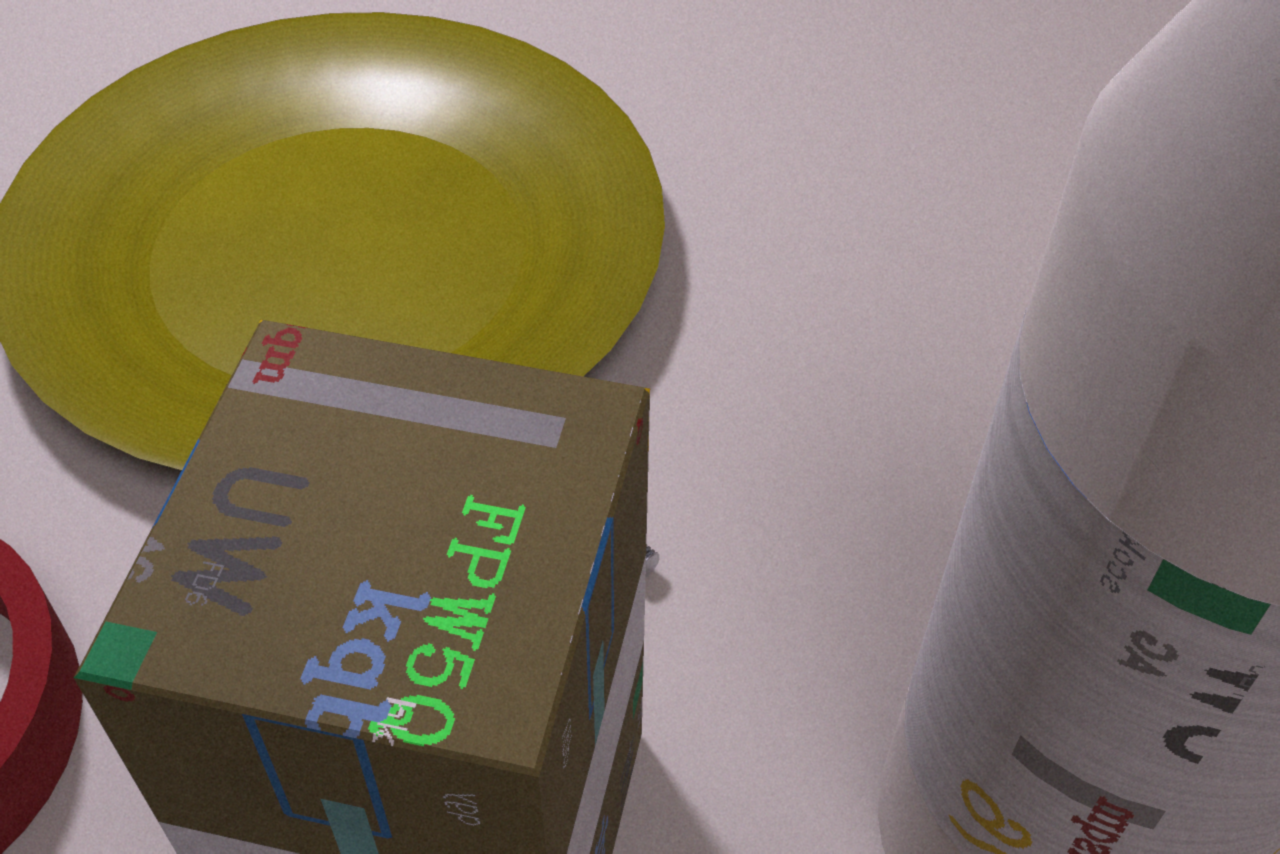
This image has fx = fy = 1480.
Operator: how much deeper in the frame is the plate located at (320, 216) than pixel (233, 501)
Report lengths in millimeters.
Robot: 214
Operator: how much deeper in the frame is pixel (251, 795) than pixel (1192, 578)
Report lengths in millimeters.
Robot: 38
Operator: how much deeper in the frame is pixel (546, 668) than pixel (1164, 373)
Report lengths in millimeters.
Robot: 36
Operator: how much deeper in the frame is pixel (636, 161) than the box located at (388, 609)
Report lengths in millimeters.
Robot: 222
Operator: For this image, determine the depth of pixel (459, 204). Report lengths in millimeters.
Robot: 445
